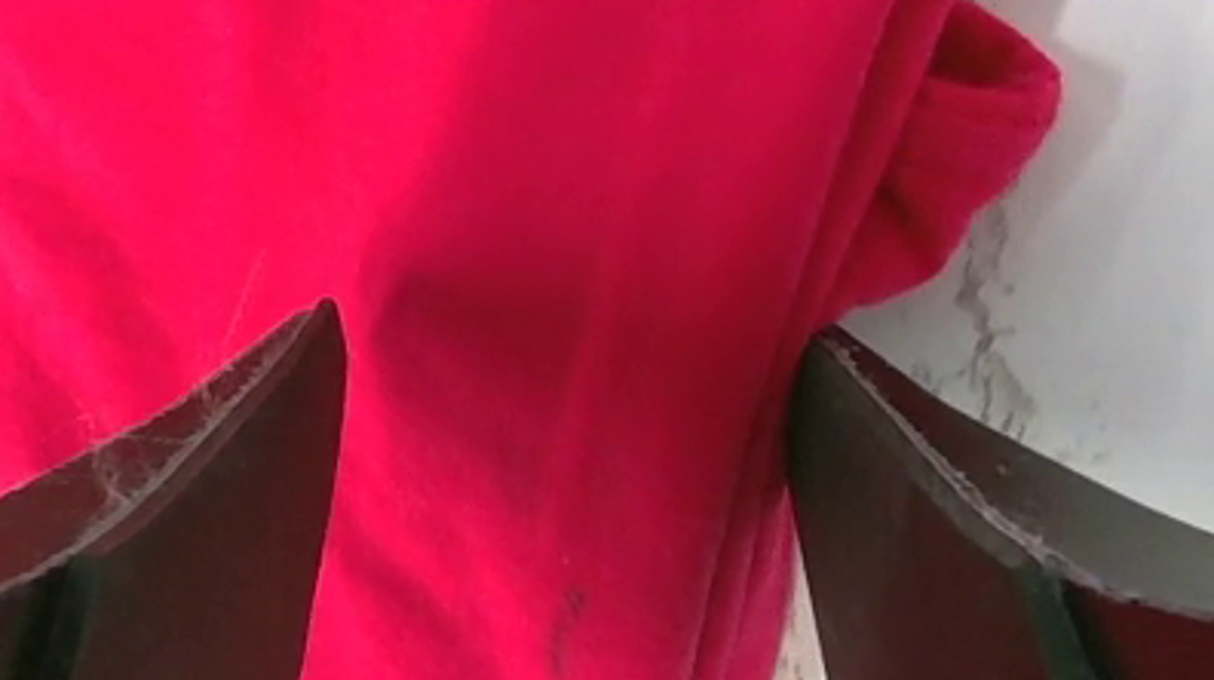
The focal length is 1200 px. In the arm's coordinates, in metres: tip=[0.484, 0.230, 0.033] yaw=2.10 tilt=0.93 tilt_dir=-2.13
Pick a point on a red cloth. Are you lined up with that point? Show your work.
Red cloth: at (513, 19)
Where the gripper would land if lowered straight down: (558, 344)
Offset right in the picture ≈ 0.000 m
Offset up in the picture ≈ 0.039 m
Picture right, in the arm's axes = (cos(yaw), sin(yaw)) = (cos(2.10), sin(2.10)) = (-0.505, 0.863)
Picture up, in the arm's axes = (-sin(yaw), cos(yaw)) = (-0.863, -0.505)
Move = offset right × picture right + offset up × picture up = 0.000 × (-0.505, 0.863) + 0.039 × (-0.863, -0.505) = (-0.034, -0.020) m
Target = tip + move = (0.484, 0.230) + (-0.034, -0.020) = (0.450, 0.210) m
Distance to move = √((-0.034)² + (-0.020)²) = 0.039 m
Lined up (within 0.02 m)? 0.039 ≥ 0.02, so no
